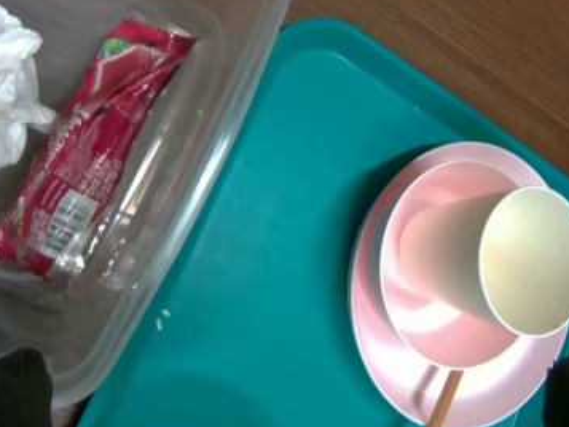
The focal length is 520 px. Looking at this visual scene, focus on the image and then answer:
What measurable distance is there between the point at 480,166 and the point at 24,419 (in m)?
0.286

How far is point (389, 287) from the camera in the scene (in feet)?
1.058

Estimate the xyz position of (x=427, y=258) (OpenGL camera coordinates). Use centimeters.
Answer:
(8.0, -2.5, -28.8)

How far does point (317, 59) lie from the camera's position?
0.311 metres

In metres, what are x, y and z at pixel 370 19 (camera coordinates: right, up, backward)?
(0.056, 0.125, -0.328)

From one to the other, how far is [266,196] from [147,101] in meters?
0.086

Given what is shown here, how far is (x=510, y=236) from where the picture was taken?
0.836 ft

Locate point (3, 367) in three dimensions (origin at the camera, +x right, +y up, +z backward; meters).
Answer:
(-0.045, -0.025, -0.085)

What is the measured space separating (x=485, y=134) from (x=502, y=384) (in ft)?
0.571

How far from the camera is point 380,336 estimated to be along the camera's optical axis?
31.9 cm

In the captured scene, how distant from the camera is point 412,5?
0.340 meters

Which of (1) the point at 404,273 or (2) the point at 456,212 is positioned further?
(1) the point at 404,273

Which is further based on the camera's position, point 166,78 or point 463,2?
point 463,2

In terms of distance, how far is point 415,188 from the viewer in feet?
0.981

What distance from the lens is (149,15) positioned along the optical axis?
0.268 m

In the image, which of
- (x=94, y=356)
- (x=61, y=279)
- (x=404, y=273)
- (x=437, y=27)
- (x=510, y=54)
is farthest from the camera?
(x=510, y=54)

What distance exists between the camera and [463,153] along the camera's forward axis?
0.331 meters

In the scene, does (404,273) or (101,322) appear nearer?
(101,322)

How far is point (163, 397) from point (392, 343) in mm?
140

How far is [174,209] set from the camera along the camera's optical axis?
183 mm

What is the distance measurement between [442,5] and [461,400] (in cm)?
26.9

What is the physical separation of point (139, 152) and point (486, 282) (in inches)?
7.27

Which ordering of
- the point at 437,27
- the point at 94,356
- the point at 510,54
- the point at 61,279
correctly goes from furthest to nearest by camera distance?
the point at 510,54 → the point at 437,27 → the point at 61,279 → the point at 94,356
